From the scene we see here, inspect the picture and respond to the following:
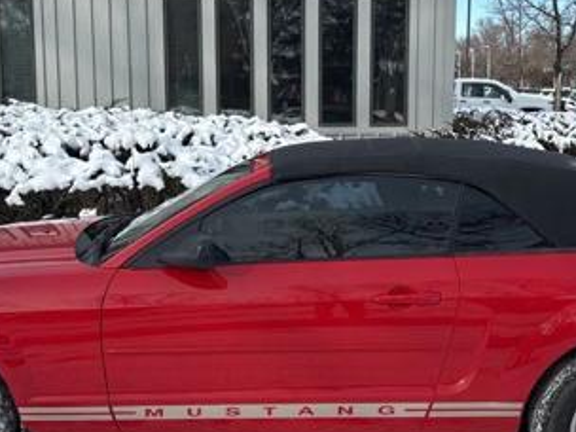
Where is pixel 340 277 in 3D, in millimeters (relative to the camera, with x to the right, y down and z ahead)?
(203, 239, 3330)

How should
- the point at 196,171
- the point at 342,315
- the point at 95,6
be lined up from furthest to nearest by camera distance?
the point at 95,6
the point at 196,171
the point at 342,315

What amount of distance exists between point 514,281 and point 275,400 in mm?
1043

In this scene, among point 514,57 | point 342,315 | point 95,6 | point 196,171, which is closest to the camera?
point 342,315

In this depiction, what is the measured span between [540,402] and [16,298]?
6.92 feet

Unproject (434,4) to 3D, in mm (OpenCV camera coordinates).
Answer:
(2332, -3356, 13594)

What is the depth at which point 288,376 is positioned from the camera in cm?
336

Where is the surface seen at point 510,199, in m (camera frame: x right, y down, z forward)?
(0.91, -0.07, 3.49)

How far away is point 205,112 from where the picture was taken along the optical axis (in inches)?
555

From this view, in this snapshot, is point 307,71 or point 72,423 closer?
point 72,423

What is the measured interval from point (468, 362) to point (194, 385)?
1.08 metres

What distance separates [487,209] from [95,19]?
1150cm

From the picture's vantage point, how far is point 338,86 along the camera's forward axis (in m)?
14.0

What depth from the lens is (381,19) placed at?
1372 centimetres

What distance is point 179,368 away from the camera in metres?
3.37

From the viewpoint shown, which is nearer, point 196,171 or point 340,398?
point 340,398

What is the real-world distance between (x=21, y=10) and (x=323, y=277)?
12022 millimetres

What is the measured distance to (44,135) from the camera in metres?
8.31

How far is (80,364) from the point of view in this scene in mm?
3389

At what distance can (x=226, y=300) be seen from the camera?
3.33 metres

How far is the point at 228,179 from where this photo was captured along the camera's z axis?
3.81m

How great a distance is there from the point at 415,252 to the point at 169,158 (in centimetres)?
518

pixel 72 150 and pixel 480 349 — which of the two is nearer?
pixel 480 349
